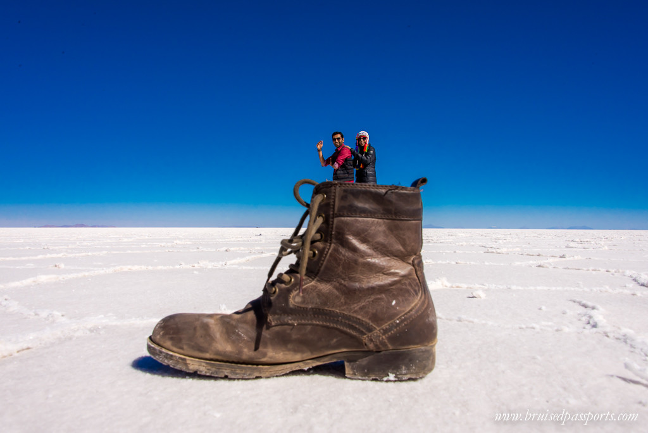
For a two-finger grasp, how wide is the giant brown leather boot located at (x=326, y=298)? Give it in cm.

28.0cm.

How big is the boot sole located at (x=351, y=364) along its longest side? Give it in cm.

28.5cm.

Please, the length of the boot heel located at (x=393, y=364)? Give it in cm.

9.2cm.

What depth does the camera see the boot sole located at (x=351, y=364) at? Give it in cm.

40.2cm.

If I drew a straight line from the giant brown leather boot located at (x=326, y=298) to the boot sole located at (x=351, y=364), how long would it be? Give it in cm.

7.1cm.

